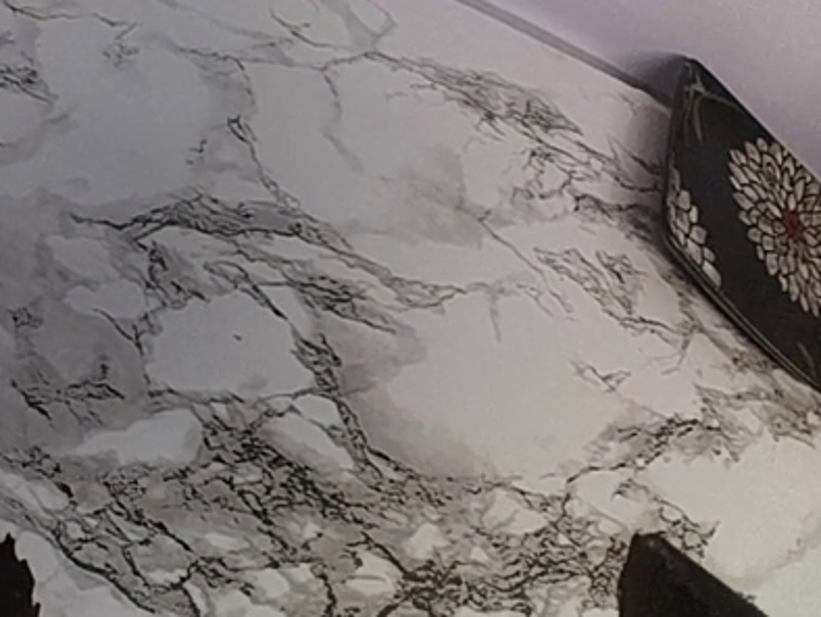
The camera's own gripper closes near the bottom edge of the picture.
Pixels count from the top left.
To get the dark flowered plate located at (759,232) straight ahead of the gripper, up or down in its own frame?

down

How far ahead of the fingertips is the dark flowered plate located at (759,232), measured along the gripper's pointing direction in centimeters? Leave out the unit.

29.4

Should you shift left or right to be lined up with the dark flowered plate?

right

